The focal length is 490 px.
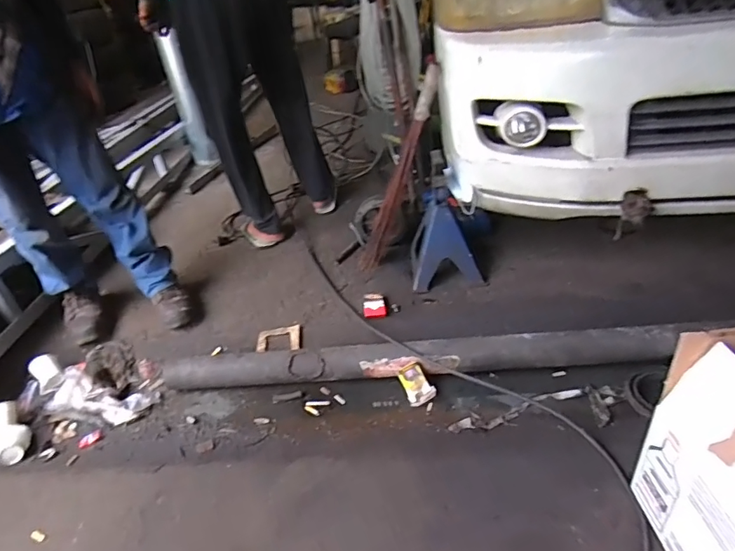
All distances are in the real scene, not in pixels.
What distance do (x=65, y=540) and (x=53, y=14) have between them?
126.8cm

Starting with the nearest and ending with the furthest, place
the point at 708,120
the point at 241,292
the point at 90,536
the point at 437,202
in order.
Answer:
the point at 90,536 < the point at 708,120 < the point at 437,202 < the point at 241,292

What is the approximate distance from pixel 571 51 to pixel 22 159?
1421 millimetres

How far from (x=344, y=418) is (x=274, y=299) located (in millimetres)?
522

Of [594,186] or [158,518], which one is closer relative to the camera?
[158,518]

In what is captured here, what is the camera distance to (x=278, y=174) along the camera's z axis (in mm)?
2461

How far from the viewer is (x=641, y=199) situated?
120.7cm

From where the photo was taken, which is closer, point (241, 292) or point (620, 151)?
point (620, 151)

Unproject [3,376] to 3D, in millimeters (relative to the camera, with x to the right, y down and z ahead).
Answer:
(-1126, 313, 1477)

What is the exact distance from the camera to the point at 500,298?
5.517 ft

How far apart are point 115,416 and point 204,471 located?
0.381 metres

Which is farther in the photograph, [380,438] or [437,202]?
[437,202]

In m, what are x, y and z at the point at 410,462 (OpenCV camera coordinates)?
(0.089, 0.396, 1.039)

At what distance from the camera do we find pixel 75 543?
97.1cm

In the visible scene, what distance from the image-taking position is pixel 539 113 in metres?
1.211

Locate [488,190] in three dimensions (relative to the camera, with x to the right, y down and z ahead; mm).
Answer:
(344, -242, 1412)

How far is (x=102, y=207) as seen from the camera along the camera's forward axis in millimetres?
1413

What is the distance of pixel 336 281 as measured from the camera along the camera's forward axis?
163.9 centimetres

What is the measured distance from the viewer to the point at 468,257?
1508 mm

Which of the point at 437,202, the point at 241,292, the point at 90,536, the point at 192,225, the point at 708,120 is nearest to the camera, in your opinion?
the point at 90,536

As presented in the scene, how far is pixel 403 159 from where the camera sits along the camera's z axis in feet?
4.949

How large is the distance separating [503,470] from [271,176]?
1.863 metres

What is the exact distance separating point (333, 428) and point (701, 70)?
1.120m
